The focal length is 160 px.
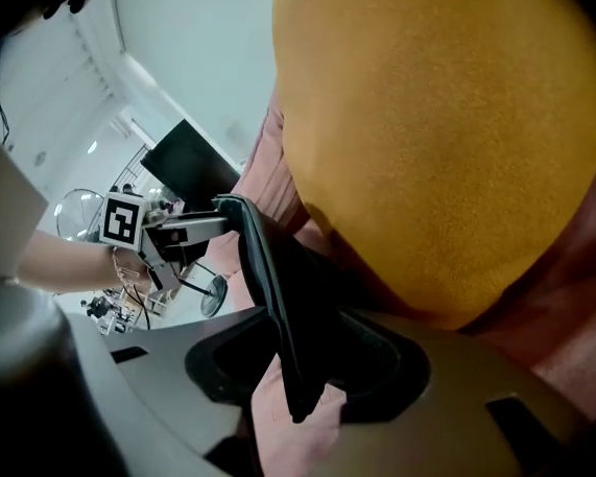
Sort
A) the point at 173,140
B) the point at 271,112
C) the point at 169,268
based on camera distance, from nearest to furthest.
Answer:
1. the point at 169,268
2. the point at 271,112
3. the point at 173,140

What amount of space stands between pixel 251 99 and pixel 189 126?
1.435 ft

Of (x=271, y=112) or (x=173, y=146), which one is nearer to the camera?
(x=271, y=112)

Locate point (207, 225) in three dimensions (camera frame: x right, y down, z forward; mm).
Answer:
(-135, -17, 216)

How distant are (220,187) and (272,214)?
0.848 metres

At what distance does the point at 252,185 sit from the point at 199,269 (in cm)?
191.5

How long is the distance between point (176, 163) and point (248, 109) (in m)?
0.569

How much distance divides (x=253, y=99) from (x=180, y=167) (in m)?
0.612

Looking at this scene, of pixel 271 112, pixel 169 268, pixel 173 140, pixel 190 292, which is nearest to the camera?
pixel 169 268

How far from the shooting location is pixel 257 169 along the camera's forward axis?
0.365m

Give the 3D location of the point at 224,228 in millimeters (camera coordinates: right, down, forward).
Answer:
(-116, -16, 237)

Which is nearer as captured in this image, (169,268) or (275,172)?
(169,268)

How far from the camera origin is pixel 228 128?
3.624 feet

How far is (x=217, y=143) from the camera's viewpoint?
1.450 metres

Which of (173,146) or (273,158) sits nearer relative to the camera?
(273,158)

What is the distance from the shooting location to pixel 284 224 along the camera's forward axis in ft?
1.269

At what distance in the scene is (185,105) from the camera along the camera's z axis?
104.0 centimetres

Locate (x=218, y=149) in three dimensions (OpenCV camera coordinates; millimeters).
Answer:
(-911, -990, 1525)

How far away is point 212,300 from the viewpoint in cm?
126.5

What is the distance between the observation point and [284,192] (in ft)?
1.182

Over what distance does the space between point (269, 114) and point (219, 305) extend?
1.349m

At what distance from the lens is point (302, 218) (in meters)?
0.393

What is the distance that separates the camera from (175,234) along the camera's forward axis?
190 mm
